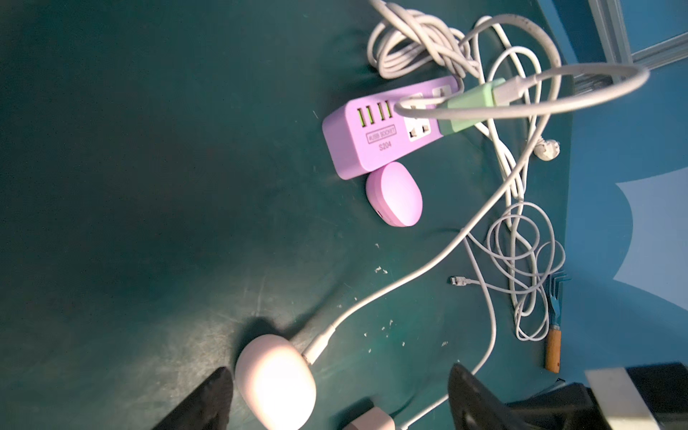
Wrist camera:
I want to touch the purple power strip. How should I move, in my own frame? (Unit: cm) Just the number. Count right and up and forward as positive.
[2.1, 6.4, 12.5]

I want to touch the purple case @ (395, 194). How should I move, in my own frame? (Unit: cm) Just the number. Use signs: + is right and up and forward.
[4.7, 2.4, 13.3]

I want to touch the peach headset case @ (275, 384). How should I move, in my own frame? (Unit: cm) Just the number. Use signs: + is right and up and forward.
[-3.8, -5.2, 2.9]

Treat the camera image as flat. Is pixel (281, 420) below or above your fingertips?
below

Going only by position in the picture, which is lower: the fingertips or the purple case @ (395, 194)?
the fingertips

